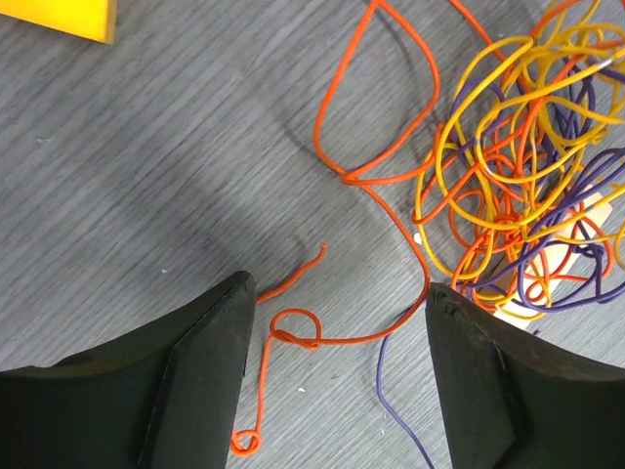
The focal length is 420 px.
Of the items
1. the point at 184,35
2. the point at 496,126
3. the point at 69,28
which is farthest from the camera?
the point at 496,126

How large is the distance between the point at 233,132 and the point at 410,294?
0.099m

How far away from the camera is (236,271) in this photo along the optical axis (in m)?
0.153

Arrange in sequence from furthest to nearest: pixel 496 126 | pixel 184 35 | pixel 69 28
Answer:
1. pixel 496 126
2. pixel 184 35
3. pixel 69 28

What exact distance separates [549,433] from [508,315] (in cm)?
14.0

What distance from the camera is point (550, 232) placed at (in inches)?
6.18

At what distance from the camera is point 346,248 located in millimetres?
162

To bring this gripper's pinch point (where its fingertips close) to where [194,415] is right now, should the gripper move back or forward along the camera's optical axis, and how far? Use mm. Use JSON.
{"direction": "back", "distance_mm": 55}

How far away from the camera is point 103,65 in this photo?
0.120m

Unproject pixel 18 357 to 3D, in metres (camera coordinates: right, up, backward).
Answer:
(-0.094, -0.039, -0.142)

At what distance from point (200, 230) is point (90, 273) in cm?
3.6

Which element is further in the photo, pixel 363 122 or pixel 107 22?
pixel 363 122

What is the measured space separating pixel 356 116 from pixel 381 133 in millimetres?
11

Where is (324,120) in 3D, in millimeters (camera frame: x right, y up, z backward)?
(4, 38, -142)

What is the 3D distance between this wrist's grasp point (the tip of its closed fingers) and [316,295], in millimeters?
19

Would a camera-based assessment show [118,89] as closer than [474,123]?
Yes

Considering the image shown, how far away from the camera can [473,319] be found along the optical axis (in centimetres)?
9.9

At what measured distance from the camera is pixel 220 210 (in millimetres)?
143

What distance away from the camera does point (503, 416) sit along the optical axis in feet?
0.242

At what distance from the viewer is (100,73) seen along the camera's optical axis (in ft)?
0.394

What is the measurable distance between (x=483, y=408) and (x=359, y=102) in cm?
10.2

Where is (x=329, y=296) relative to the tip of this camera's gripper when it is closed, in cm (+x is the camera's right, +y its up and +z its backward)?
(-0.2, -0.6, -1.9)

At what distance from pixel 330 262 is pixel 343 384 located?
0.061 m

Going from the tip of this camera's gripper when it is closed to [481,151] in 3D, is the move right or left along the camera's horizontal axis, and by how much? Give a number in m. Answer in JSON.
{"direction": "right", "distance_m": 0.052}

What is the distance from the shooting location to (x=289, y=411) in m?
0.183

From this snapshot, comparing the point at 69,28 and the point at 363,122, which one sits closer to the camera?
the point at 69,28

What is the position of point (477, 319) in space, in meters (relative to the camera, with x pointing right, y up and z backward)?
(0.040, -0.021, -0.100)
